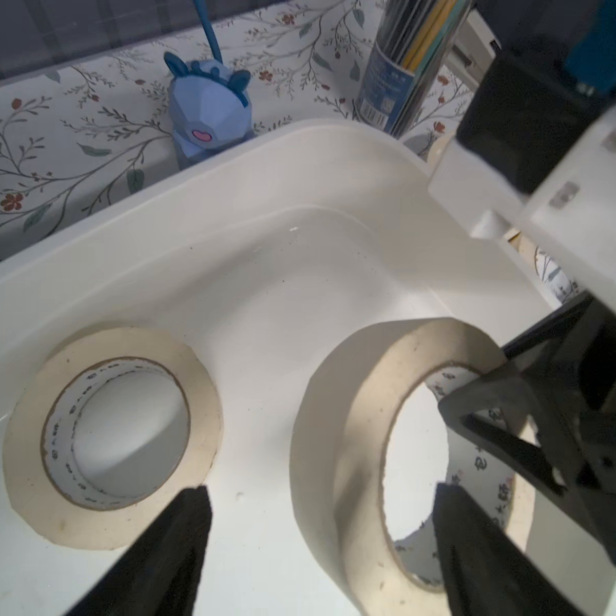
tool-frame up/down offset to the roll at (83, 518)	down 9.7 cm
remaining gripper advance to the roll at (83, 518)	5.9 cm
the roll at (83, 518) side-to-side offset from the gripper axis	left 13.0 cm
